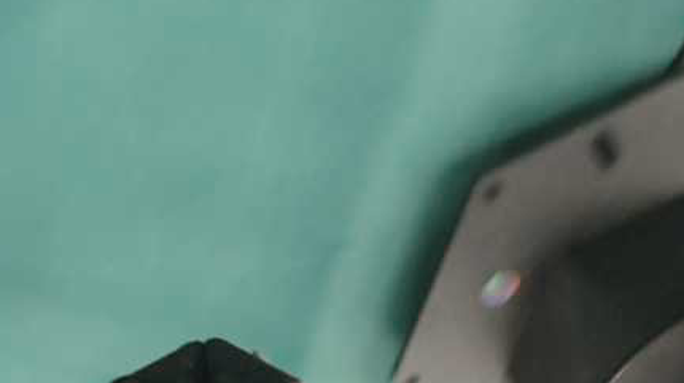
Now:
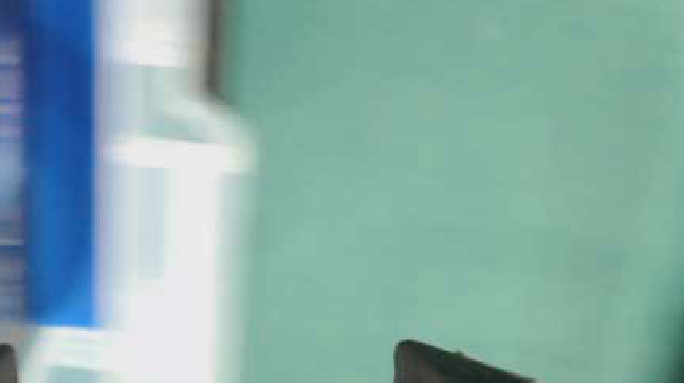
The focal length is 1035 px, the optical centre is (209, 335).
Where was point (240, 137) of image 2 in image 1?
out of view
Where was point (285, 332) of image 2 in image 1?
[41, 132]
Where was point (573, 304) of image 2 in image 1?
[329, 148]
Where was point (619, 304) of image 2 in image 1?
[375, 156]
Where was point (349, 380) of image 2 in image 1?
[101, 195]
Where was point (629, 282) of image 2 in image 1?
[385, 133]
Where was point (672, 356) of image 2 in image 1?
[422, 221]
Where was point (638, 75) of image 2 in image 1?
out of view
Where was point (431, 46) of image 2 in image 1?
out of view
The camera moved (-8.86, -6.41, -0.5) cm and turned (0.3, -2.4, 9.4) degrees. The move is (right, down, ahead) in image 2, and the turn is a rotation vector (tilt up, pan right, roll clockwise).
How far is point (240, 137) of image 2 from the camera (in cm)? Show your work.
Match in image 1: out of view, so can't triangulate
Depth: about 36.9 cm
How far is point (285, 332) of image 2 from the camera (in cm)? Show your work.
Match in image 1: (41, 132)
Lens distortion: small
Corrected for the turn = (41, 132) rotated by (-0.3, 2.4, -9.4) degrees = (55, 165)
Parallax in x = 55 - 285 = -230 px
Pixels from centre = 55 - 209 = -154 px
Depth = (focal length * move right - pixels from centre * move ahead) / parallax = (1035 * (-8.86) - (-154) * (-0.5)) / (-230) = (-9170.1 - 77) / (-230) = -9247.1 / (-230) = 40.2 cm
